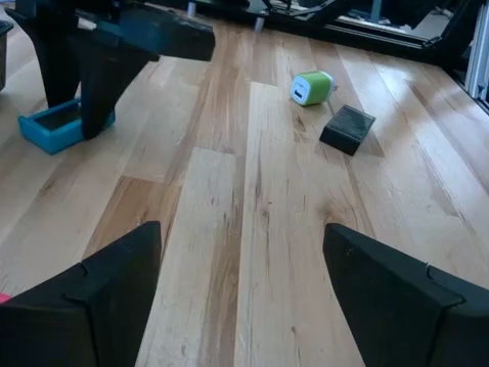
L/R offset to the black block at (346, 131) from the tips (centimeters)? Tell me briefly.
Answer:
10.9 centimetres to the right to line up with the black block at (346, 131).
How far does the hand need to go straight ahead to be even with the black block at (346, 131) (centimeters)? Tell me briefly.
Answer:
Roughly 20.5 centimetres.
